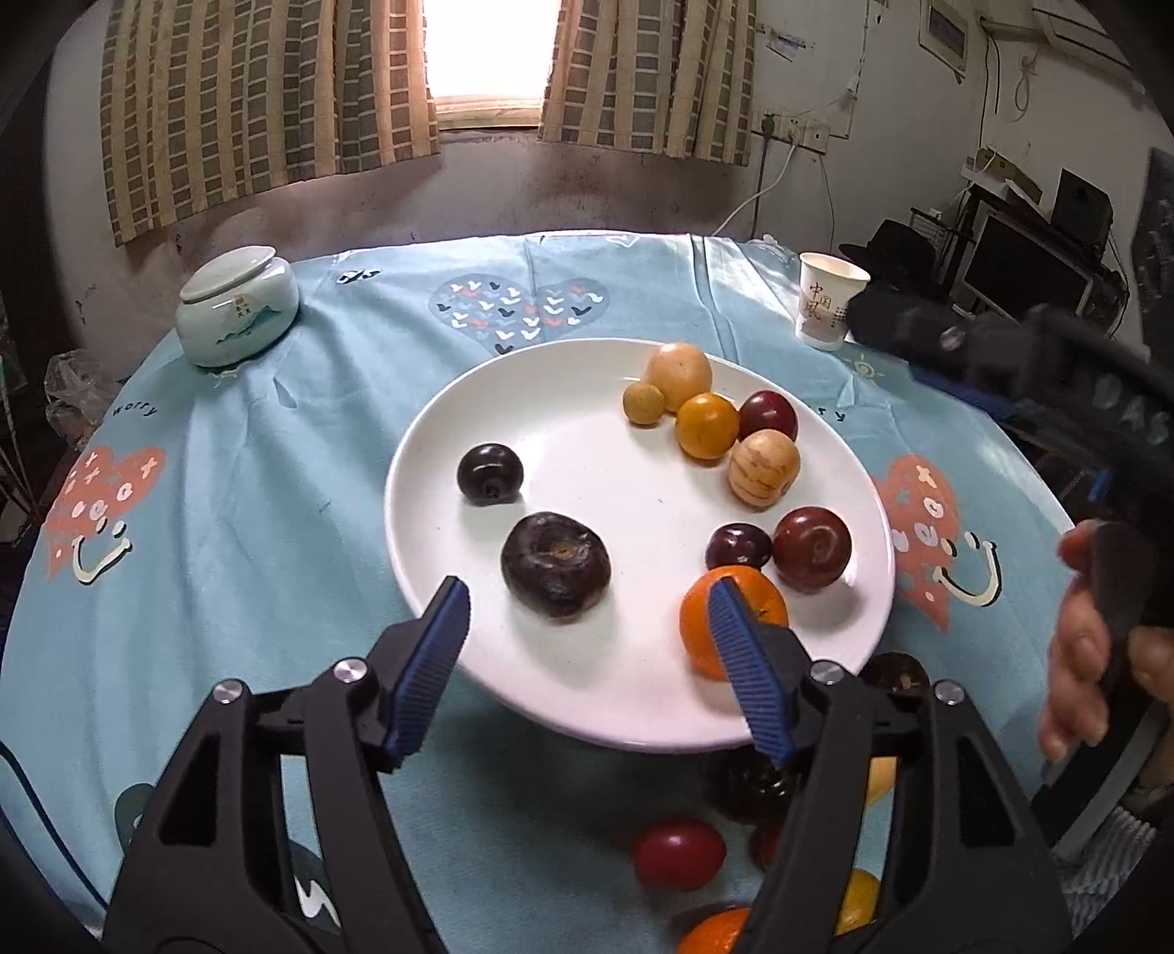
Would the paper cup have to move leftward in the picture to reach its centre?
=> yes
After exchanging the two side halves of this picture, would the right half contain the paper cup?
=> no
